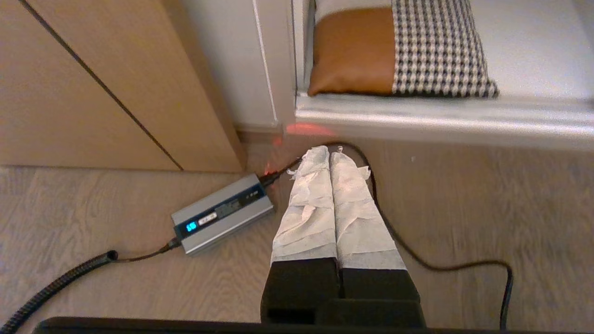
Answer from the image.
Query: Taking the surface at 68,84 as the reference, how far behind it is the surface at 395,107 in depth?
Result: 28.3 cm
Query: Could you estimate how far the surface at 274,86 is from the camera?
Result: 64.1 cm
Query: Depth to the surface at 125,145, please.
Result: 64.5 cm
